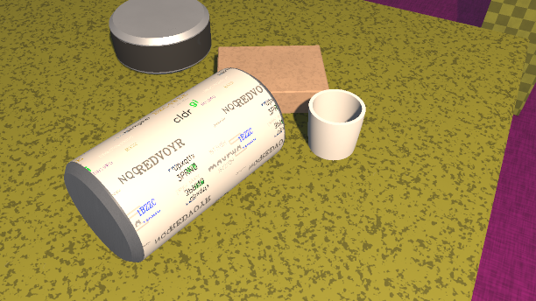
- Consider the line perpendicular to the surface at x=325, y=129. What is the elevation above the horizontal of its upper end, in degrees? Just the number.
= 2
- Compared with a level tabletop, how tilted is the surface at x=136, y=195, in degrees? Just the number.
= 42
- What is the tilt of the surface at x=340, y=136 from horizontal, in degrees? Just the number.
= 87
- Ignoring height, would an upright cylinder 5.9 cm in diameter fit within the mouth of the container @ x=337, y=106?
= Nope.
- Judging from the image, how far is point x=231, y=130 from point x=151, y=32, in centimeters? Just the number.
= 15.8
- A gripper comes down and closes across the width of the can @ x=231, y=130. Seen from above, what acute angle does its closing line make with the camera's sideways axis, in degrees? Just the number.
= 40
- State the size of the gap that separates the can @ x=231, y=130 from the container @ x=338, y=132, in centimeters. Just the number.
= 2.3
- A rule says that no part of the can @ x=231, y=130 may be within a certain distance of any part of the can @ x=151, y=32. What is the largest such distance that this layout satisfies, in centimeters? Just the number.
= 7.5
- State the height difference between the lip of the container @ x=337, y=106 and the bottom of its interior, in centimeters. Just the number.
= 3.0
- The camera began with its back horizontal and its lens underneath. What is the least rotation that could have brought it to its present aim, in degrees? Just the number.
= 45
